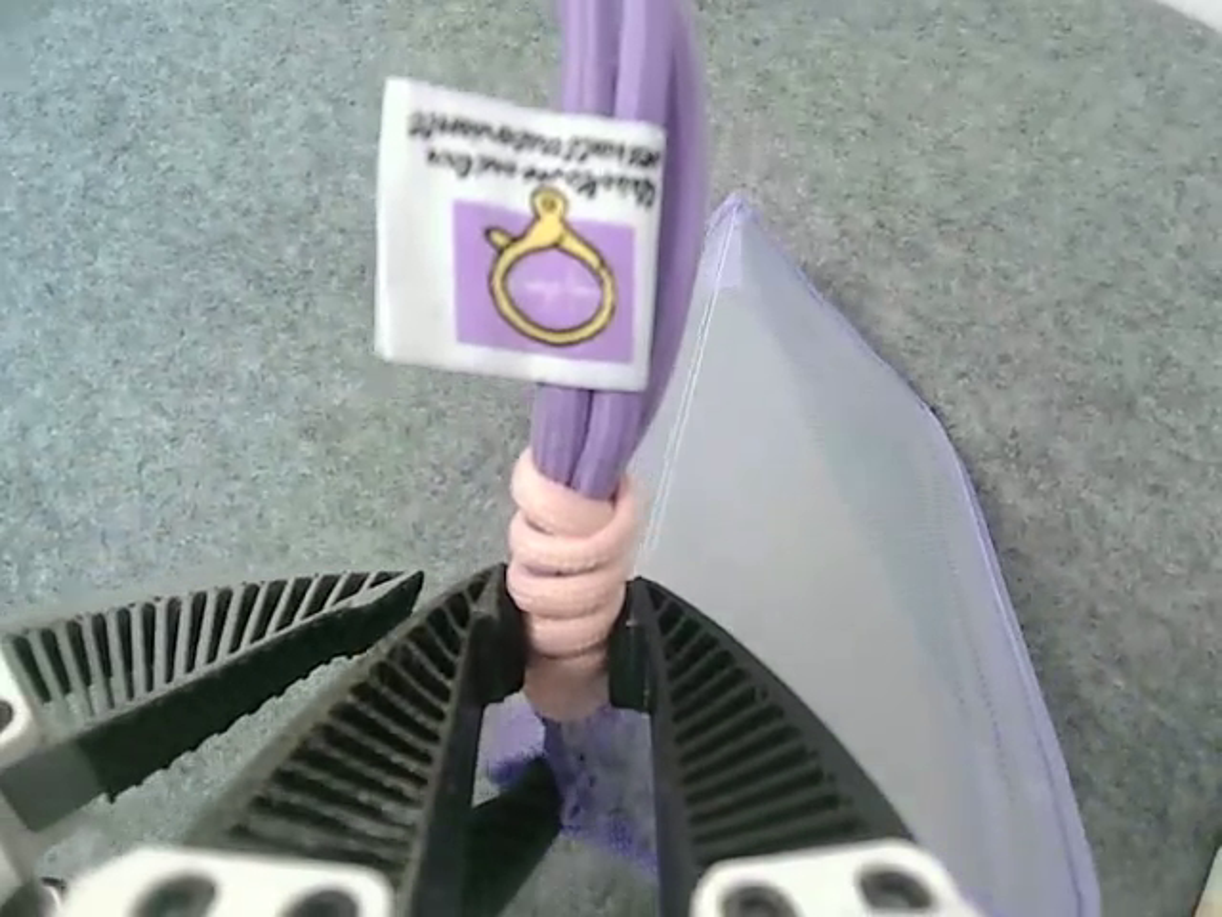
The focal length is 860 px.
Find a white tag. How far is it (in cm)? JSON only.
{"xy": [520, 211], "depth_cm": 8.1}
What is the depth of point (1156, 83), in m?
0.368
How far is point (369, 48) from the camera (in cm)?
42.4
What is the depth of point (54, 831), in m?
0.122
